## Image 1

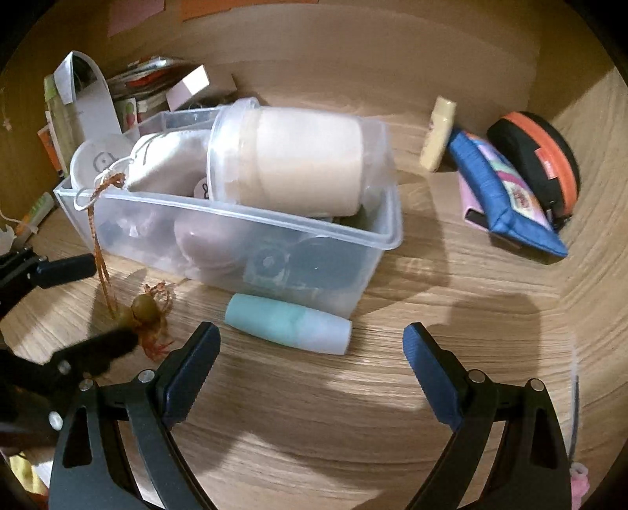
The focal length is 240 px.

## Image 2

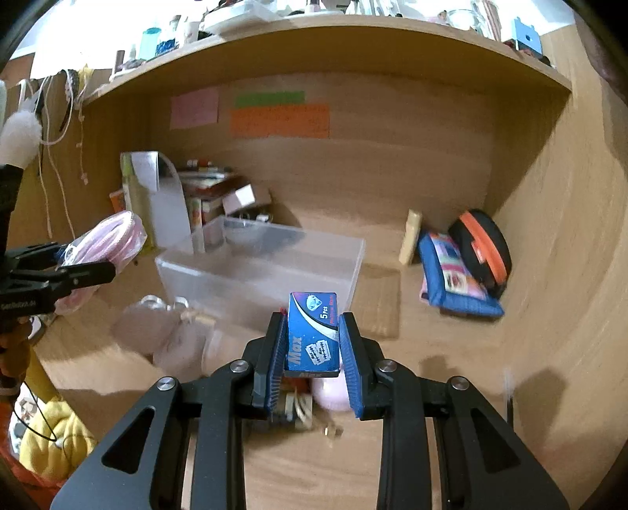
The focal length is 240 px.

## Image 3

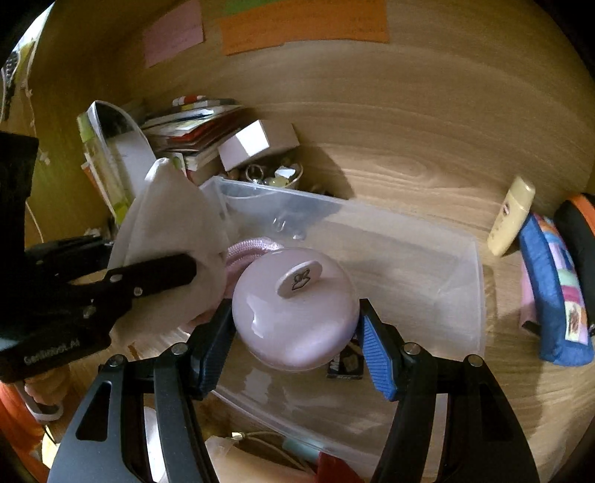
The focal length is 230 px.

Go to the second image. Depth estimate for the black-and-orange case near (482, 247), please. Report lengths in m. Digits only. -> 0.276
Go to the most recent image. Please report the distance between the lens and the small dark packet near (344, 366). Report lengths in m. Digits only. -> 0.147
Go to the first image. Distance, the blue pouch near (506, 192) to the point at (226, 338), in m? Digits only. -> 0.248
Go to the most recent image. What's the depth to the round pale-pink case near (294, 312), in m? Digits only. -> 0.090
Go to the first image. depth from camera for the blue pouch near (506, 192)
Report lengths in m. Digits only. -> 0.155
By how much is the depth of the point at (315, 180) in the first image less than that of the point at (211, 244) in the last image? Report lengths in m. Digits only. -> 0.043
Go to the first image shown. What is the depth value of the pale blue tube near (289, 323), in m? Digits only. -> 0.127
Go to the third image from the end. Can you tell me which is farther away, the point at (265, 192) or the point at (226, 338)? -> point at (226, 338)
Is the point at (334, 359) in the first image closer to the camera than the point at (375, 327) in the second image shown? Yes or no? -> yes
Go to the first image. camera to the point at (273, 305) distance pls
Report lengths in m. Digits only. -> 0.135
